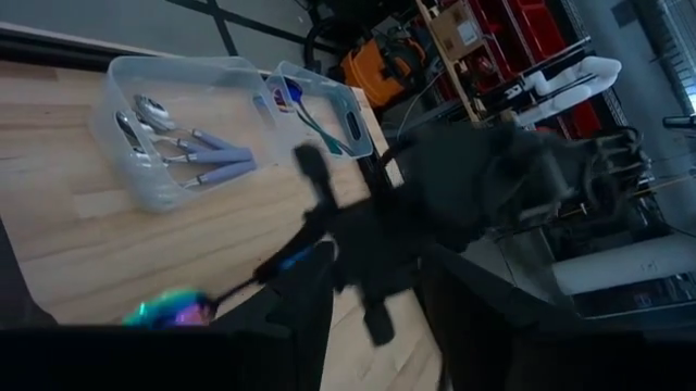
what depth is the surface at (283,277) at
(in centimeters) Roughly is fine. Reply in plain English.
The camera sees the surface at (283,277) at a depth of 8 centimeters.
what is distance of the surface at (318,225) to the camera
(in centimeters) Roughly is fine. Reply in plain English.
Looking through the camera, the surface at (318,225) is about 30 centimeters away.
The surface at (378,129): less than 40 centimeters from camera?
No.
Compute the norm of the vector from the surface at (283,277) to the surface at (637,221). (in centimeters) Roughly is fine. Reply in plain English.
Straight-line distance, the surface at (283,277) to the surface at (637,221): 592 centimeters.
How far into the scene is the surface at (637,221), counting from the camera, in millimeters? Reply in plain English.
Along the camera's viewing axis, the surface at (637,221) is 4597 millimeters out.
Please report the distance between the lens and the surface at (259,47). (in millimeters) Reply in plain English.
The depth of the surface at (259,47) is 2120 millimeters.
